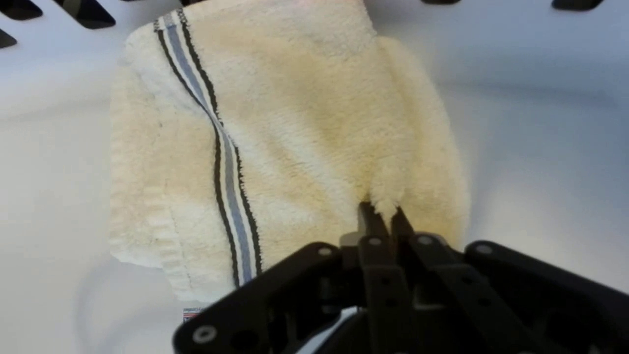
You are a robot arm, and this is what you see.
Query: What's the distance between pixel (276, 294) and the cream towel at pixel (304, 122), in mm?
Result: Straight line: 93 millimetres.
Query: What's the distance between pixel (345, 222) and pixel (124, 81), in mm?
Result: Straight line: 138 millimetres.
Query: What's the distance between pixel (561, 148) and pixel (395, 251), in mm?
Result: Straight line: 124 millimetres.
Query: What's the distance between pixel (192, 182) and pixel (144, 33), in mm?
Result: Straight line: 74 millimetres.
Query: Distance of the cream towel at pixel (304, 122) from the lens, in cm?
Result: 17.1 centimetres, roughly.
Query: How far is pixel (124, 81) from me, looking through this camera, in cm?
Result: Looks like 19.1 centimetres.
